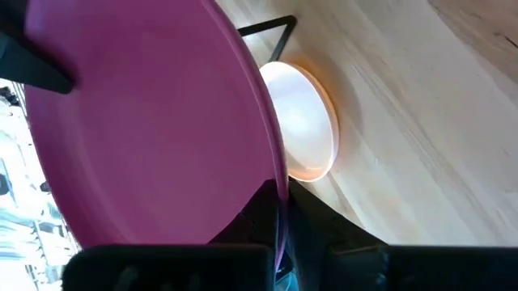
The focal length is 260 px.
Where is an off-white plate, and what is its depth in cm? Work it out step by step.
Position in the image: (304, 110)
Edges: (290, 64), (321, 177)
Size in pixels = sqrt((321 - 290)^2 + (177 - 64)^2) = 117 px
Actual size ≈ 16.4 cm
Distance from the camera = focal length * actual size / size in pixels = 260 * 16.4 / 117 = 36.4 cm
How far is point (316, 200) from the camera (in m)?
0.085
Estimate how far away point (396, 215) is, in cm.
31.0
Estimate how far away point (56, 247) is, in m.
3.958
